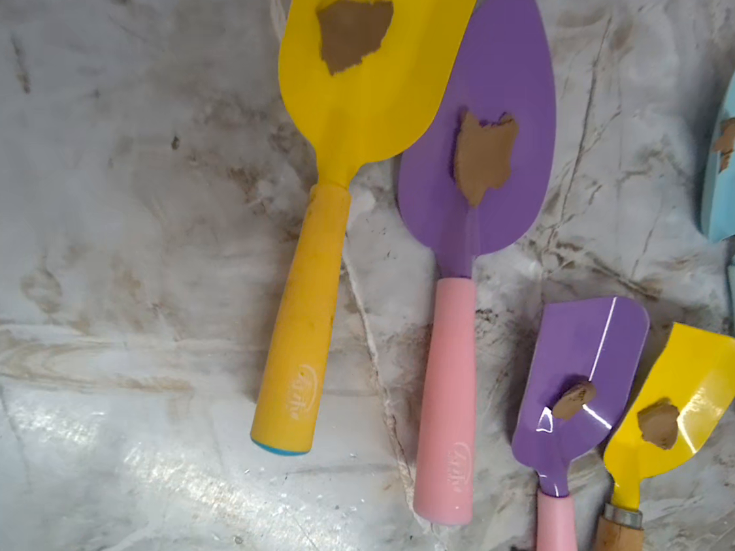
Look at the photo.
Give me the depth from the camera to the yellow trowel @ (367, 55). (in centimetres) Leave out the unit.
18.6

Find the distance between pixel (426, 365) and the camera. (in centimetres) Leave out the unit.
22.0

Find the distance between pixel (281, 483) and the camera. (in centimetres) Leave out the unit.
19.6

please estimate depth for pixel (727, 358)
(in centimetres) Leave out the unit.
26.5

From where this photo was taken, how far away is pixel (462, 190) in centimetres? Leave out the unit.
20.8

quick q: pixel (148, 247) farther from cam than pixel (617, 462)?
no

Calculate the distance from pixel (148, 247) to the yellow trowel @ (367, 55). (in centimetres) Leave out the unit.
11.3

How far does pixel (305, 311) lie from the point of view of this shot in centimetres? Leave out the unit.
17.0

